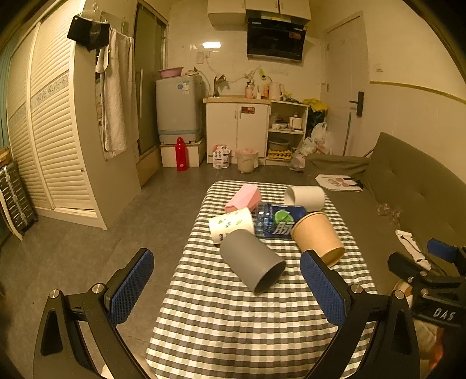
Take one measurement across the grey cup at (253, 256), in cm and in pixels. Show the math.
Actual size ≈ 6.5 cm
Edge pixels: (236, 274), (265, 245)
Size in pixels = √((265 - 236)² + (274 - 245)²) = 41 px
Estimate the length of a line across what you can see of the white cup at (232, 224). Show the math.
Actual size ≈ 8.2 cm
Edge pixels: (210, 231), (252, 220)
Size in pixels = √((252 - 210)² + (231 - 220)²) = 43 px
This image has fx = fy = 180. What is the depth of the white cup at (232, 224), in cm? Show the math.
Distance from the camera = focal length · actual size / size in pixels = 180 · 8.2 / 43 = 34.3 cm
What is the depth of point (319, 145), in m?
1.893
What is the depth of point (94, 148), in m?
0.900
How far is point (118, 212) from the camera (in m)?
1.241
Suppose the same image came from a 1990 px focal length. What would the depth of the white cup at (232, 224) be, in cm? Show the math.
Distance from the camera = focal length · actual size / size in pixels = 1990 · 8.2 / 43 = 379.5 cm
